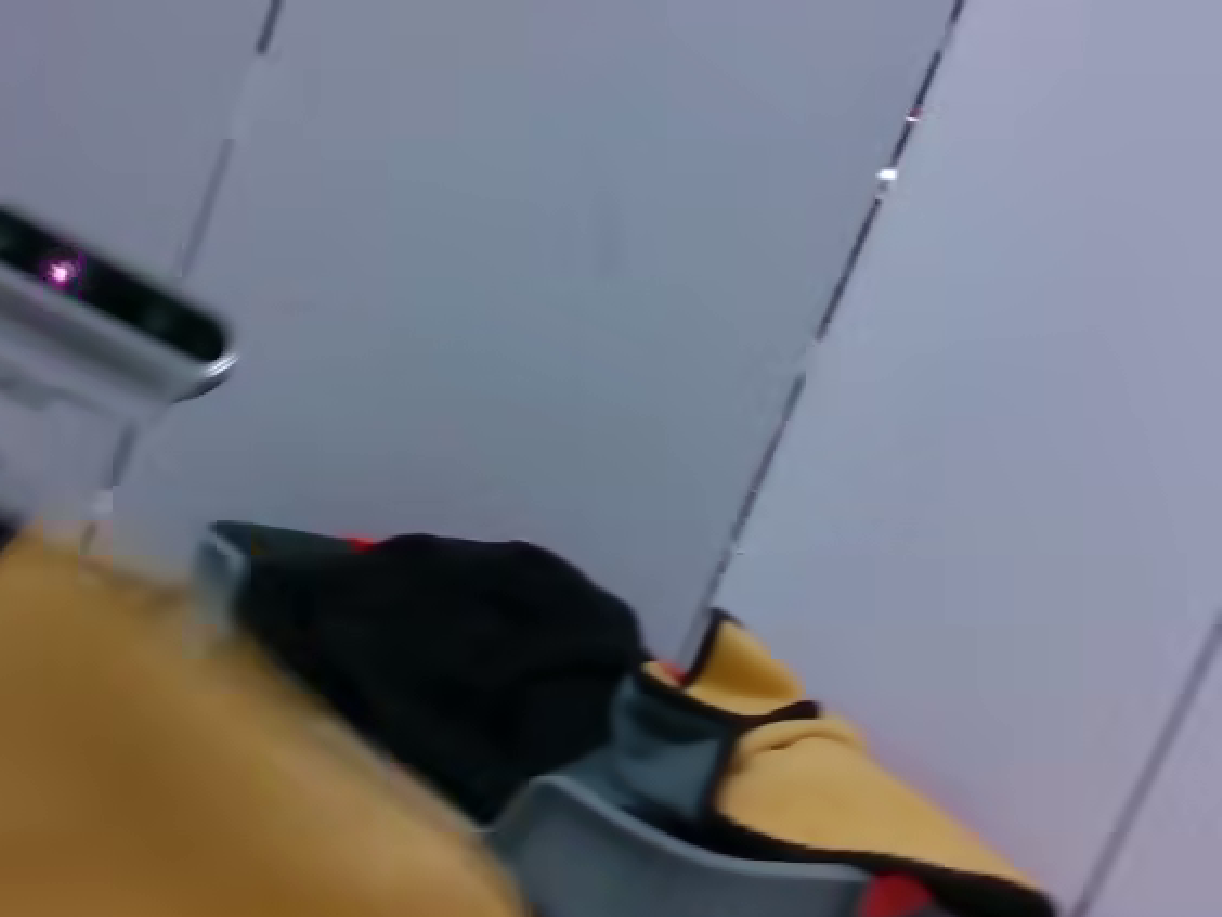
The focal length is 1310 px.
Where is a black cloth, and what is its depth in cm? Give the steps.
Position in the image: (477, 660)
Opposite edges: (341, 551), (596, 747)
Span in pixels = sqrt((596 - 341)^2 + (747 - 551)^2) = 322 px
Actual span ≈ 17.2 cm
Distance = focal length * actual span / span in pixels = 1310 * 17.2 / 322 = 70.0 cm
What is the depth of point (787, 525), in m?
0.903
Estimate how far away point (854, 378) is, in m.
0.882
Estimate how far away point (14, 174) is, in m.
0.763
